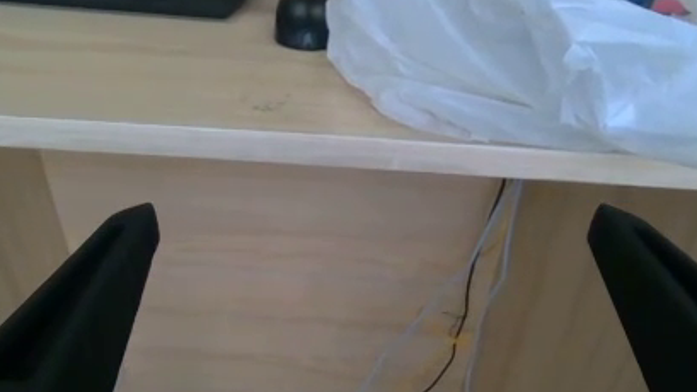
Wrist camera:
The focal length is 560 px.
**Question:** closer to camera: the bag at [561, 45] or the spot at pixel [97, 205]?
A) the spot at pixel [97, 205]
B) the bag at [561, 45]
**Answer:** B)

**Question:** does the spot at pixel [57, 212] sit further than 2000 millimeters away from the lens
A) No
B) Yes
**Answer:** A)

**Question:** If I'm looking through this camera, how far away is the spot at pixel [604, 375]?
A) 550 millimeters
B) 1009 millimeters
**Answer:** A)

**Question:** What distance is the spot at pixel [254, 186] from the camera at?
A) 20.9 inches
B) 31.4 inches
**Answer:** B)

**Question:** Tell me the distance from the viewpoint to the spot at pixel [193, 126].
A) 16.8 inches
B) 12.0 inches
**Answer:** B)

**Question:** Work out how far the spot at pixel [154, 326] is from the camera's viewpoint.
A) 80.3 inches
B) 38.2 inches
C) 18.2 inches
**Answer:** B)

